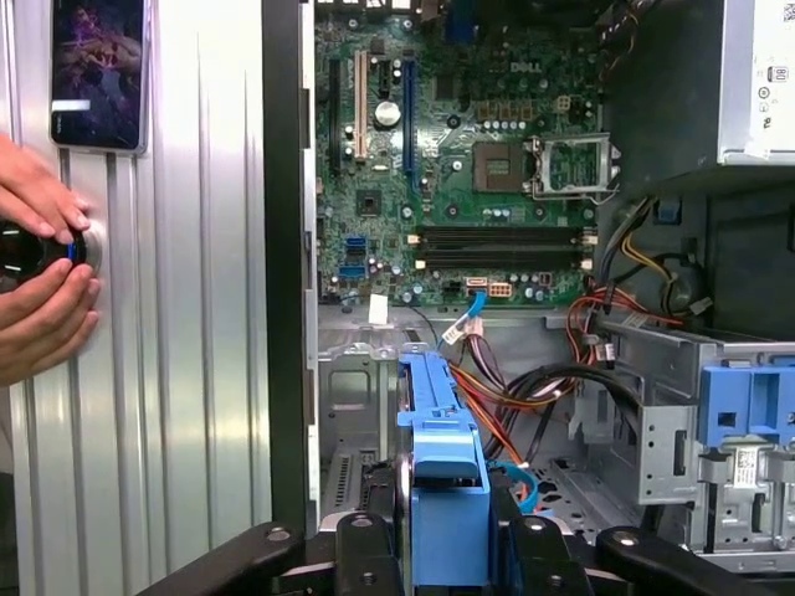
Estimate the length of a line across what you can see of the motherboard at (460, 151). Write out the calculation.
Physical size ≈ 22.6 cm
Endpoints: (459, 304), (462, 34)
Size in the image = √((462 - 459)² + (304 - 34)²) = 270 px
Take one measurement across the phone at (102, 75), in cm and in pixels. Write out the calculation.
Physical size ≈ 7.8 cm
Endpoints: (52, 74), (146, 77)
Size in the image = √((146 - 52)² + (77 - 74)²) = 94 px
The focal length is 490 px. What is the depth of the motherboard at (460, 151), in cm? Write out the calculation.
Depth = focal length · physical size / size in the image = 490 · 22.6 / 270 = 41.0 cm
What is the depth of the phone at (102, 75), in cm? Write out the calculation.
Depth = focal length · physical size / size in the image = 490 · 7.8 / 94 = 40.7 cm
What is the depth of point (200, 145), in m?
0.42
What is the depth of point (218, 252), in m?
0.43
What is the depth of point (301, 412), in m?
0.27
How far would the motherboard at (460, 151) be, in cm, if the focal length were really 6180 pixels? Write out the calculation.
Depth = focal length · physical size / size in the image = 6180 · 22.6 / 270 = 517.3 cm
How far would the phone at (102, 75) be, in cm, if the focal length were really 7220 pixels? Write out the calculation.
Depth = focal length · physical size / size in the image = 7220 · 7.8 / 94 = 599.1 cm
